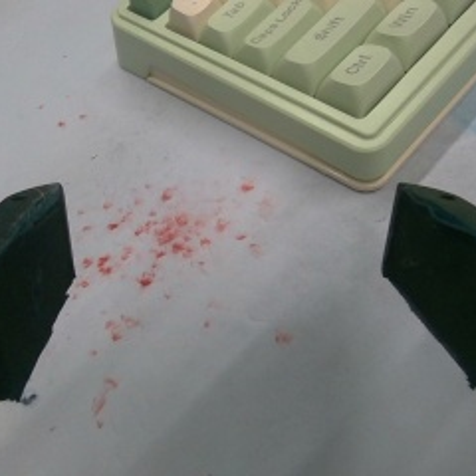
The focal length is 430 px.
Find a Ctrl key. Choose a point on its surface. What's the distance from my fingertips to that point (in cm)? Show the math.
Where the fingertips would meet: at (225, 219), depth ~ 10.8 cm
Ctrl key: at (361, 78), depth ~ 13.0 cm
Ahead = object depth - fingertip depth = 13.0 - 10.8 = 2.2 cm
Right of the fingertips ~ 4.2 cm
Down from the fingertips ~ -4.4 cm
Straight-line distance = sqrt(ahead**2 + right**2 + down**2) = sqrt(2.2**2 + 4.2**2 + (-4.4)**2) = 6.5 cm
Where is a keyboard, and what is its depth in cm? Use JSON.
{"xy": [334, 74], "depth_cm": 13.4}
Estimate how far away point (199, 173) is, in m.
0.170
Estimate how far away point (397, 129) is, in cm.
12.8
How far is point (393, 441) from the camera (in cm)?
10.6
